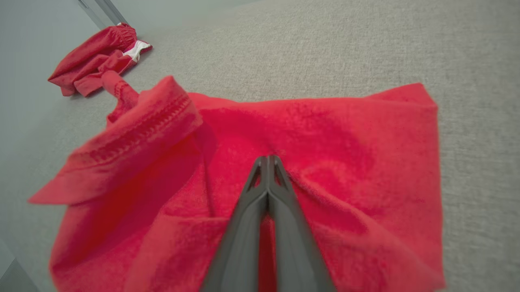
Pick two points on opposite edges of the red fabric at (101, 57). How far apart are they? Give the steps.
True size ≈ 14.2 cm
Opposite edges: (59, 86), (136, 35)
Size in pixels = √((136 - 59)² + (86 - 35)²) = 92 px
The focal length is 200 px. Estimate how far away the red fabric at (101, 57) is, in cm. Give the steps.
Distance = focal length · true size / size in pixels = 200 · 14.2 / 92 = 30.9 cm
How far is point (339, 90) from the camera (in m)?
0.146
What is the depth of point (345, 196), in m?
0.102
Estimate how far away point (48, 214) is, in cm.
19.9
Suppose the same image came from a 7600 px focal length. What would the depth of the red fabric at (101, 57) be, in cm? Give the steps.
Distance = focal length · true size / size in pixels = 7600 · 14.2 / 92 = 1173.0 cm
